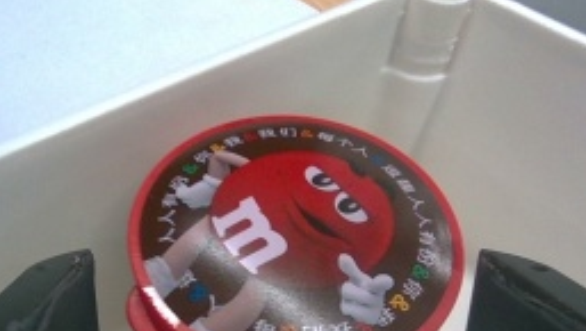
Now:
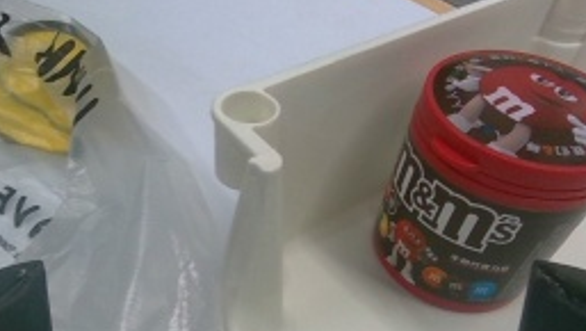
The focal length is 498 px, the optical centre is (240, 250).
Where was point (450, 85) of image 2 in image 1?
[171, 196]
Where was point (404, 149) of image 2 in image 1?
hidden
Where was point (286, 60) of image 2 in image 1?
[115, 87]
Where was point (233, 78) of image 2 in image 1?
[39, 117]
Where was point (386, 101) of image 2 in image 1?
[134, 193]
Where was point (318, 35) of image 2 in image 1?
[164, 49]
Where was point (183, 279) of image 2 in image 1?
out of view
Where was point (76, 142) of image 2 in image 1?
out of view
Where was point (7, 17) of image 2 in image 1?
out of view
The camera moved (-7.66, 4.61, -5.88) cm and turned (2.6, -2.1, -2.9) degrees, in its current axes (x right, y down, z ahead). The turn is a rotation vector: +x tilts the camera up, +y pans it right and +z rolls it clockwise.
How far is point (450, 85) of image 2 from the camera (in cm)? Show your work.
Same point in image 1: (171, 196)
Lens distortion: small
Without the rotation = (171, 196) rotated by (-2.6, 2.1, 2.9) degrees = (192, 216)
Parallax in x = 192 − 450 = -258 px
Pixels from centre = 192 − 240 = -48 px
Depth = (focal length × move right − pixels from centre × move ahead) ÷ parallax = (498 × (-7.66) − (-48) × (-5.88)) ÷ (-258) = (-3814.68 − 282.24) ÷ (-258) = -4096.92 ÷ (-258) = 15.9 cm
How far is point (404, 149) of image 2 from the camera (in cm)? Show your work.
Same point in image 1: hidden, so can't triangulate
Estimated depth ≈ 17.4 cm
